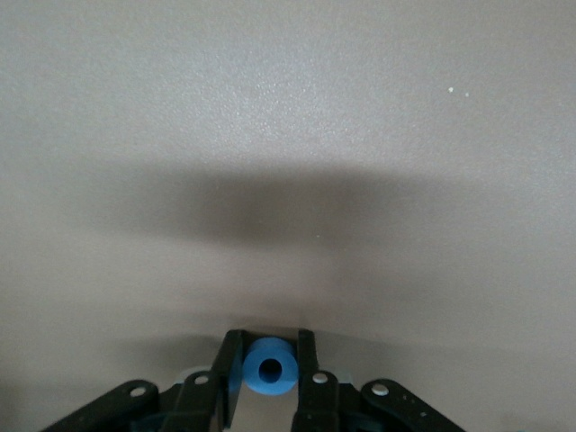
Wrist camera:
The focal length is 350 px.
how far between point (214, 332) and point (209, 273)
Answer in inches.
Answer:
1.1
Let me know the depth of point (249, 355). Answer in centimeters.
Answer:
14.5
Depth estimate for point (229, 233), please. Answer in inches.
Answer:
5.8
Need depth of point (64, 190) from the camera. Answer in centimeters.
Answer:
14.4
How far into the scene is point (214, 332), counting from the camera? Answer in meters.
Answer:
0.156
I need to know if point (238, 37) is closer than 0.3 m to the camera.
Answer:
Yes.
